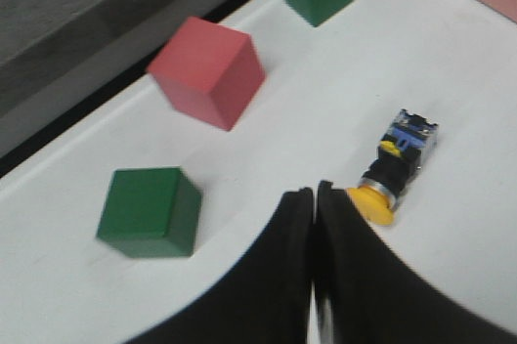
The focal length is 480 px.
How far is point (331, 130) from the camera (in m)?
0.388
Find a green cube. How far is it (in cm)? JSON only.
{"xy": [150, 213], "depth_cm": 31.9}
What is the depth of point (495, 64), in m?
0.394
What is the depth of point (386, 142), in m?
0.329
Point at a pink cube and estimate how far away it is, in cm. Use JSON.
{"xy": [207, 69], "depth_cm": 36.4}
